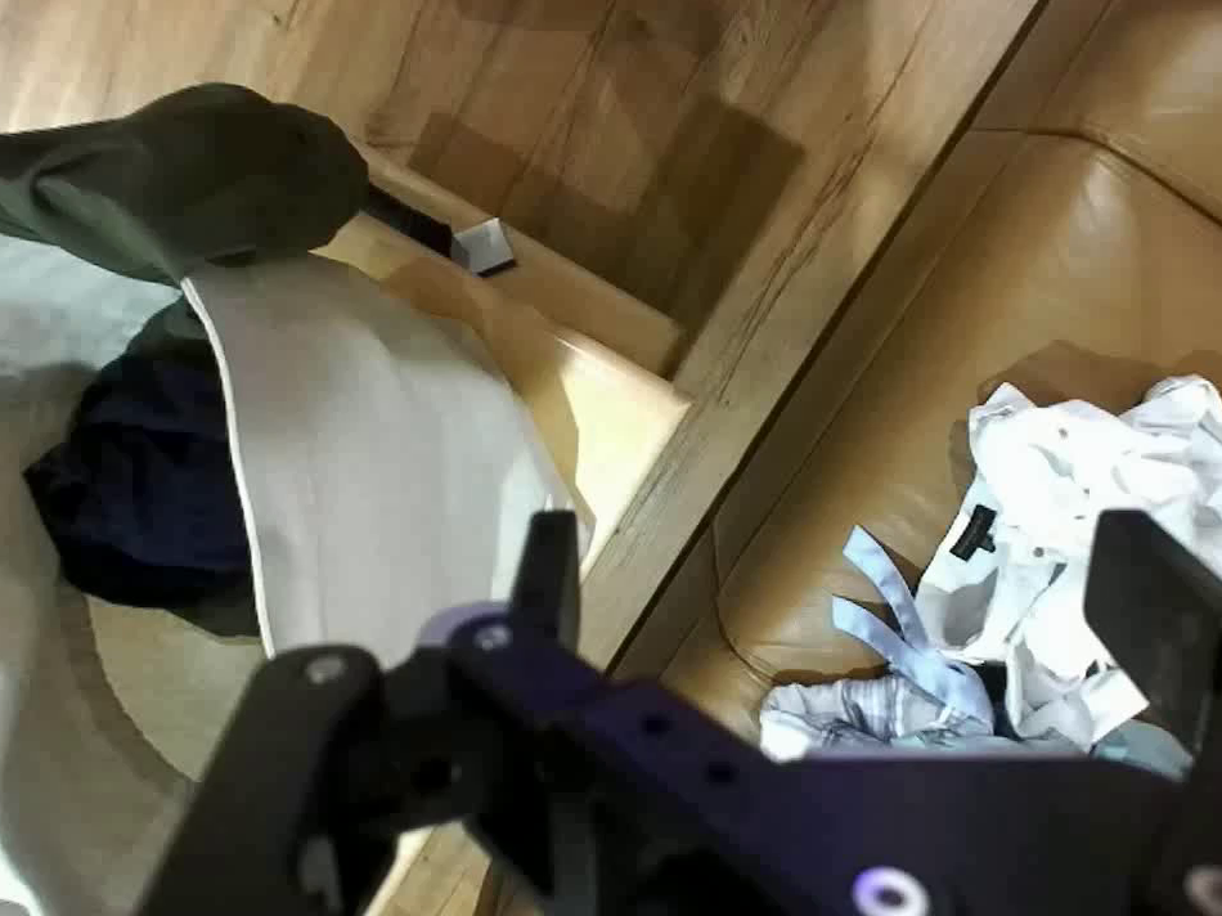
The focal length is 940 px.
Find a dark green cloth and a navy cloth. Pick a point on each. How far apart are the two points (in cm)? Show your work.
Dark green cloth: pixel (220, 178), depth ~ 54.8 cm
Navy cloth: pixel (134, 493), depth ~ 67.8 cm
Offset across the image ~ 22.5 cm
Depth offset = 67.8 - 54.8 = 13.0 cm
Total distance = sqrt(offset across the image**2 + depth offset**2) = sqrt(22.5**2 + 13.0**2) = 26.0 cm
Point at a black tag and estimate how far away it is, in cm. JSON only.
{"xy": [974, 540], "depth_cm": 87.4}
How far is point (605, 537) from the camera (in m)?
0.908
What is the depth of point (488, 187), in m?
1.249
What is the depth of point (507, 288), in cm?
116.3
